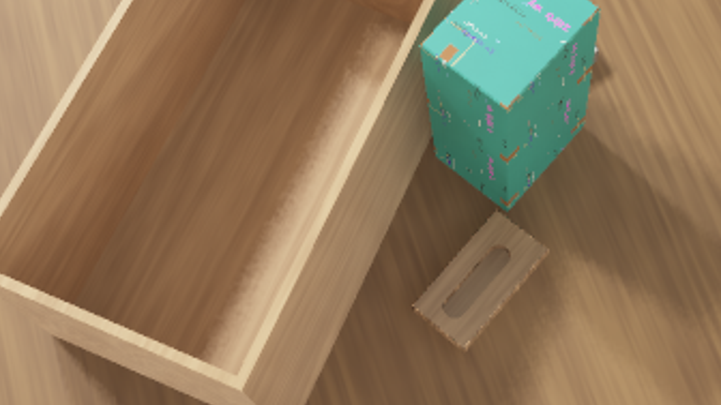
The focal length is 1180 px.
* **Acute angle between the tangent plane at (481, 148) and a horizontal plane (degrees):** 90
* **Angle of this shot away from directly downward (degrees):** 22
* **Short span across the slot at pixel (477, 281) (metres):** 0.011
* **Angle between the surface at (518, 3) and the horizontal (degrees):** 0
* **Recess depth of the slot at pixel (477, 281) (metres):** 0.005
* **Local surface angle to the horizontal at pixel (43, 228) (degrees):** 90
